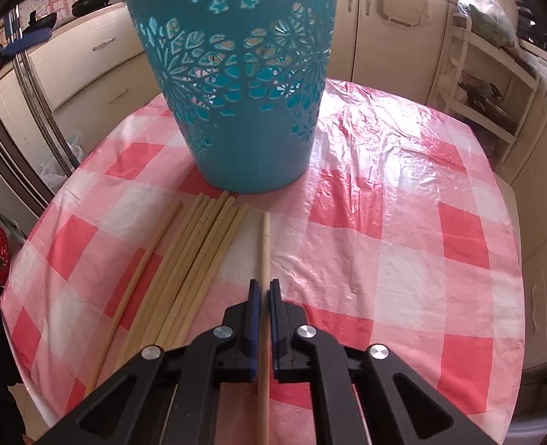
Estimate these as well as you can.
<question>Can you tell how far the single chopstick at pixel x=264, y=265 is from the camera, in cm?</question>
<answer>around 13.7 centimetres</answer>
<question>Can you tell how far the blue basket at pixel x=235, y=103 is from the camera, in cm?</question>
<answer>around 10.8 centimetres</answer>
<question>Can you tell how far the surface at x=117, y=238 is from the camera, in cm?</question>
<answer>around 15.3 centimetres</answer>
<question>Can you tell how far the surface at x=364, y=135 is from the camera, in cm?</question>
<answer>around 21.6 centimetres</answer>
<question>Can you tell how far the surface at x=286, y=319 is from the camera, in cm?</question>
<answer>around 8.8 centimetres</answer>
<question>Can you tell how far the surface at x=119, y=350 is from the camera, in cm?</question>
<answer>around 10.4 centimetres</answer>
